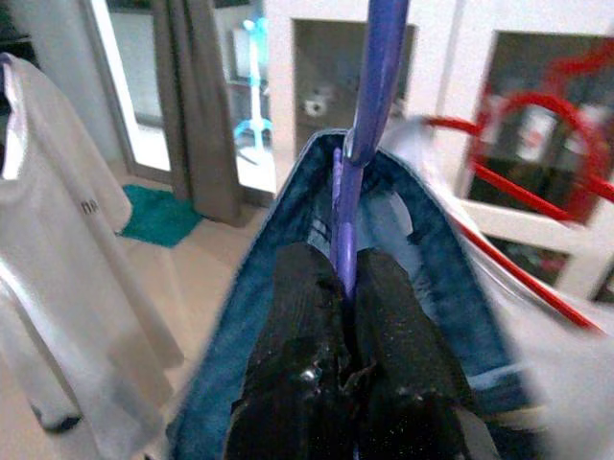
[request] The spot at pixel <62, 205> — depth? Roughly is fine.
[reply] 51 centimetres
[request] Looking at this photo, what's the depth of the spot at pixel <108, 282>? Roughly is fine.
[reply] 60 centimetres
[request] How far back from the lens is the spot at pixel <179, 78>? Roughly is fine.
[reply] 124 centimetres
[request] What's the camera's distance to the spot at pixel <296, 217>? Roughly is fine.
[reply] 17 centimetres
